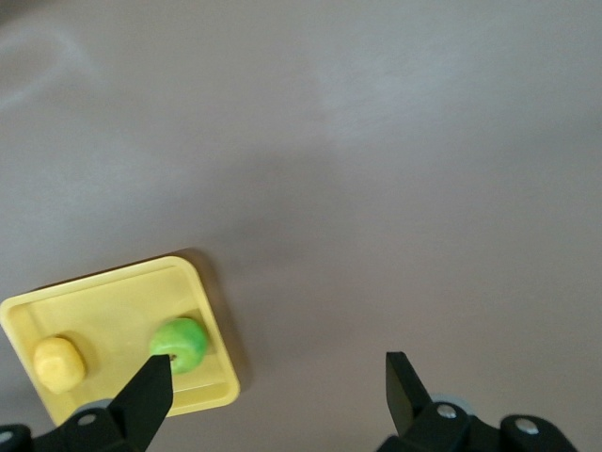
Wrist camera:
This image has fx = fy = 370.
If you measured from the camera, how much farther would the spot at pixel [475, 379] be than the spot at pixel [495, 109]? Answer in a sentence.
The offset in depth of the spot at pixel [475, 379] relative to the spot at pixel [495, 109] is 4.4 in.
Work out how far the spot at pixel [538, 399] is from the spot at pixel [319, 395]. Answer in a sentence.
distance from the spot at pixel [538, 399] to the spot at pixel [319, 395] is roughly 14.2 in
Camera distance of the spot at pixel [538, 399]? Answer in a sentence.
The estimated depth of the spot at pixel [538, 399] from the camera is 23.3 in.
Please give distance of the spot at pixel [495, 109] from the spot at pixel [413, 143]. Answer in a sentence.
Measured point to point, the spot at pixel [495, 109] and the spot at pixel [413, 143] are 4.4 in apart.
how much farther is the spot at pixel [319, 395] compared to the spot at pixel [588, 162]
Answer in a sentence.
Seen from the camera, the spot at pixel [319, 395] lies further off than the spot at pixel [588, 162] by about 5.1 in.
distance camera the spot at pixel [413, 143]
Answer in a sentence.
The photo places the spot at pixel [413, 143] at a depth of 19.5 in.
What's the distance between the spot at pixel [588, 162] and the spot at pixel [124, 257]? Answer in a sentence.
The Euclidean distance from the spot at pixel [588, 162] to the spot at pixel [124, 257] measures 26.9 in.
The spot at pixel [124, 257] is how far from the camera? Answer in a sentence.
The depth of the spot at pixel [124, 257] is 22.3 in.
